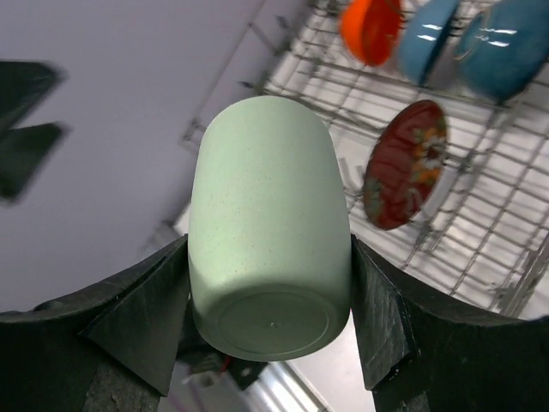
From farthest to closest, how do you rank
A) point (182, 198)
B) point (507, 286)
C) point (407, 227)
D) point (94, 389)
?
point (182, 198) → point (407, 227) → point (507, 286) → point (94, 389)

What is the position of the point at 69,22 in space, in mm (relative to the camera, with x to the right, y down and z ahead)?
(-295, -253, 464)

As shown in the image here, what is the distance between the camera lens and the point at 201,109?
2.221 feet

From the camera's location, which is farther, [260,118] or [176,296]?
[260,118]

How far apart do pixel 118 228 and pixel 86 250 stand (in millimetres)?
73

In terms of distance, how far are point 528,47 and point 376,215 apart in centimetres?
23.4

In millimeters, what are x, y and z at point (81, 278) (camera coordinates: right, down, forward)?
(-417, 155, 699)

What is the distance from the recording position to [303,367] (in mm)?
514

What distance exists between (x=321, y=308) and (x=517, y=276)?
401 mm

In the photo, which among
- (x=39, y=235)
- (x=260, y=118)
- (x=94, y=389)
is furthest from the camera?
(x=39, y=235)

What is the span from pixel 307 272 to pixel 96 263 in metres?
0.729

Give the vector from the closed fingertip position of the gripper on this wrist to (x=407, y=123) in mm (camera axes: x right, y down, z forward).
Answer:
(141, -106, 212)

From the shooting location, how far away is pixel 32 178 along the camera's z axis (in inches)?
11.49

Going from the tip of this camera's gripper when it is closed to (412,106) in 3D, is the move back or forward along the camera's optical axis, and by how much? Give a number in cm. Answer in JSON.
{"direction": "forward", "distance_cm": 20.5}

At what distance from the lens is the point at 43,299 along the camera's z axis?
66.4cm

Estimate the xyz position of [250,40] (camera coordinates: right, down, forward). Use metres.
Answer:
(-0.062, -0.326, 0.667)

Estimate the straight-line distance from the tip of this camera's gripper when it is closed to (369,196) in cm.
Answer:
24.8

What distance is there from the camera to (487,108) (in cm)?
44.8

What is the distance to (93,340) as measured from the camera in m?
0.068

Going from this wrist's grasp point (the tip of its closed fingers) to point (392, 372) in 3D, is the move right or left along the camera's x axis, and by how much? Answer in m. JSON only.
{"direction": "right", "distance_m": 0.033}

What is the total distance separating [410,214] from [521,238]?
135mm

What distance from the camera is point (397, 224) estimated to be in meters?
0.417

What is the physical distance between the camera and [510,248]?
1.350 feet

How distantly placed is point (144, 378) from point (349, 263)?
0.244ft

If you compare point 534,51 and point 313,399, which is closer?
point 534,51

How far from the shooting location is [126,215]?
69.3cm

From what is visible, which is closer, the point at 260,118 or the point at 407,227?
the point at 260,118
